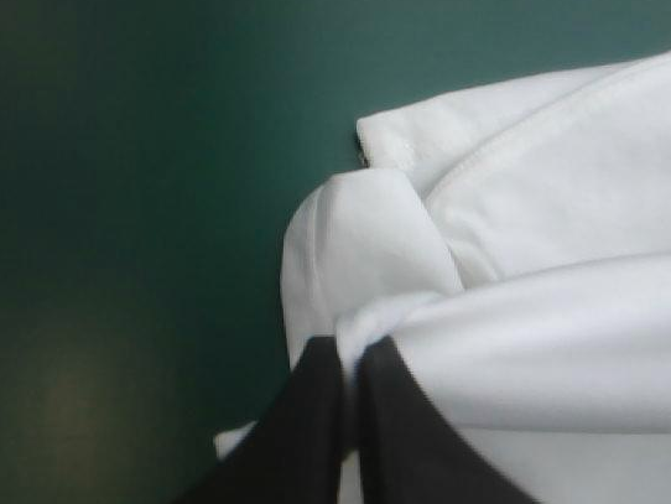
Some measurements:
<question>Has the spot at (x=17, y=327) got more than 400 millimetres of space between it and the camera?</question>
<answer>nope</answer>
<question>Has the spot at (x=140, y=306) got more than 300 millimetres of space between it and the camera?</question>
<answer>nope</answer>
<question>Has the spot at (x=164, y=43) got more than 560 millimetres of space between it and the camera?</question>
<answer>nope</answer>
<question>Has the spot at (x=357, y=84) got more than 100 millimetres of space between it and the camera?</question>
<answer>yep</answer>
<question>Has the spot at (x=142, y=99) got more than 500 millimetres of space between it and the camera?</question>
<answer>nope</answer>
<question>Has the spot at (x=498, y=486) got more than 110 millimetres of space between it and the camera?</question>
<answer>nope</answer>
